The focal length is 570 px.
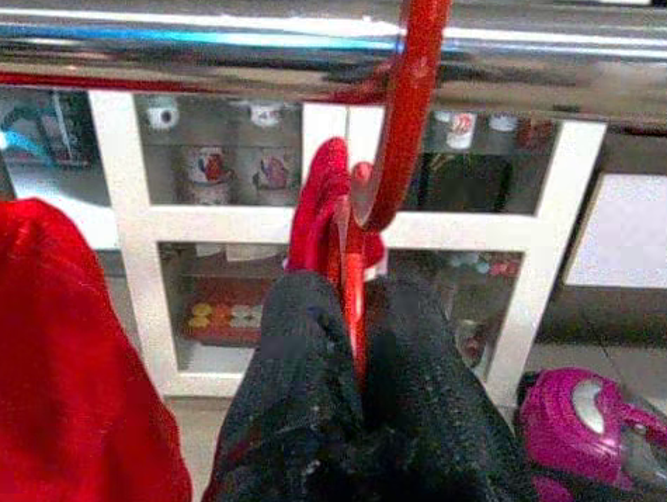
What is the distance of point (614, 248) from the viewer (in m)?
0.858

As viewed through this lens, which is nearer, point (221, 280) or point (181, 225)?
point (181, 225)

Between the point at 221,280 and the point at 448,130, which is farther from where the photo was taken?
the point at 221,280

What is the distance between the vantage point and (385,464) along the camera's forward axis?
6.2 cm

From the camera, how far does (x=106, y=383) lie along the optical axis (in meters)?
0.359

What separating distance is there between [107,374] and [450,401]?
340 millimetres

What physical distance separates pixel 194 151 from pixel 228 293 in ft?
1.005

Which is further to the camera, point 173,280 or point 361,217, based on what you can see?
point 173,280

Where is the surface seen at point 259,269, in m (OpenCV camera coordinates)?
(-0.124, 0.029, 0.937)

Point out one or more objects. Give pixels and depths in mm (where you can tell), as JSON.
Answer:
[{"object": "pink vacuum", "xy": [601, 438], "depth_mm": 861}, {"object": "red hanger", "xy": [412, 99]}]

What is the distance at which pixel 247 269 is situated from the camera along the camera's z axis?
935 millimetres

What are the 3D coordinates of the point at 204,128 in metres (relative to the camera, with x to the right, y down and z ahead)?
(-0.189, -0.179, 0.821)

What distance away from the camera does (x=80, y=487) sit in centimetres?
37.4

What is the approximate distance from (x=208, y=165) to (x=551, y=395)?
65.2 cm

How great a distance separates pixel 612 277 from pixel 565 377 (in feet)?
0.604

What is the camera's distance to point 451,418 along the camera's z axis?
0.207 ft

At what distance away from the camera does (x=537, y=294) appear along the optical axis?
89.2 centimetres

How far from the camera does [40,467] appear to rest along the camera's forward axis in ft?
1.161
